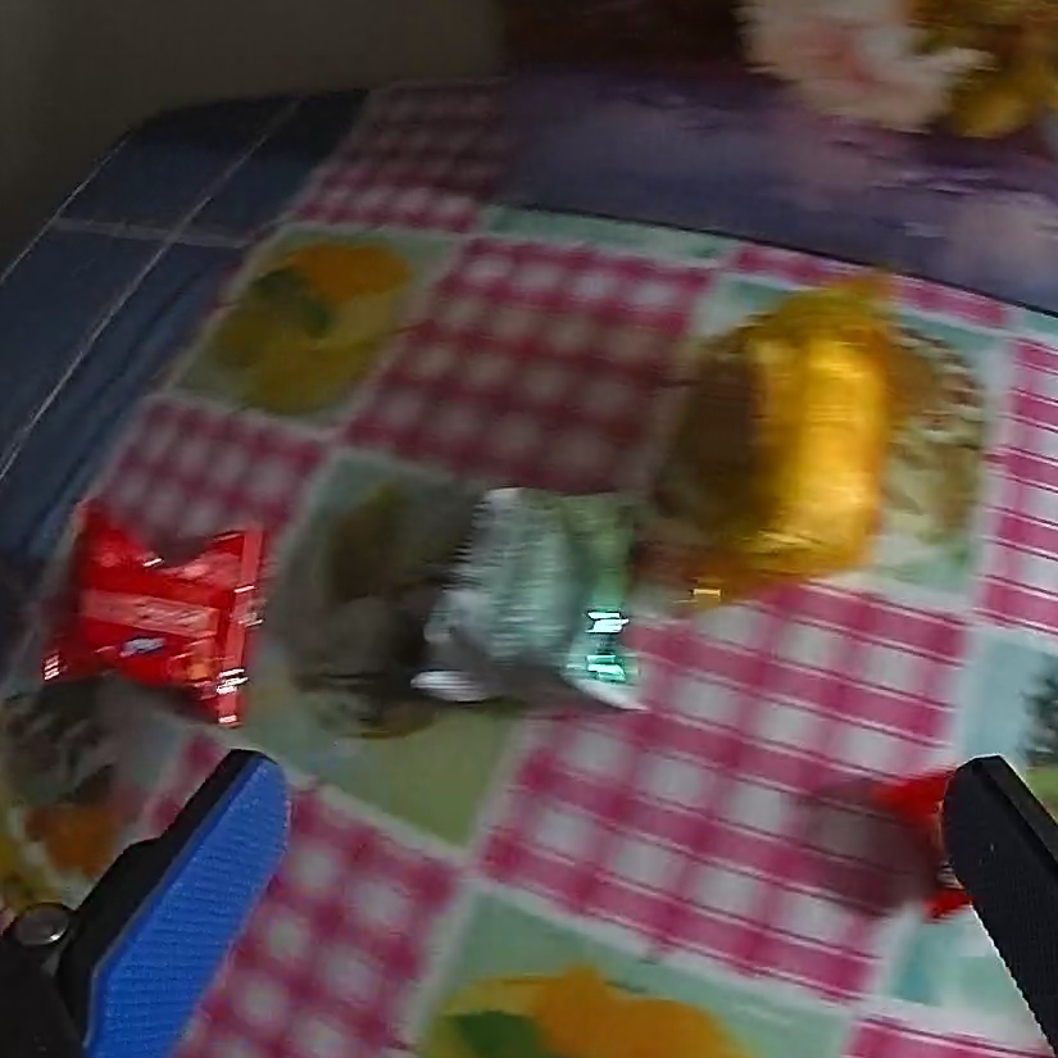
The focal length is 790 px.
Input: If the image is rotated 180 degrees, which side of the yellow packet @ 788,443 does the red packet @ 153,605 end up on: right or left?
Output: right
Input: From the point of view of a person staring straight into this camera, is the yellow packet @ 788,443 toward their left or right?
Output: left
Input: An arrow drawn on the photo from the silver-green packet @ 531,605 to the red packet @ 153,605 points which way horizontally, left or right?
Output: left
